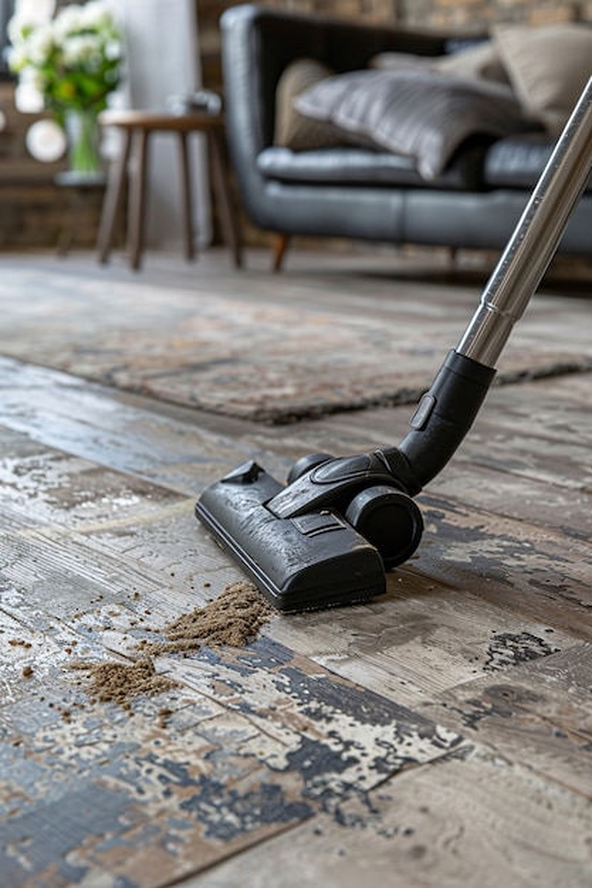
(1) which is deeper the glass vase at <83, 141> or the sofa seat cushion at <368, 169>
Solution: The glass vase
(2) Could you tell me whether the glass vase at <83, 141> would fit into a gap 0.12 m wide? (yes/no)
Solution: Yes
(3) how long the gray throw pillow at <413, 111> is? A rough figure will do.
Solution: About 0.5 m
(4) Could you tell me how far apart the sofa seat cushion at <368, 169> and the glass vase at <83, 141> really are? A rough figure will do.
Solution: About 1.4 m
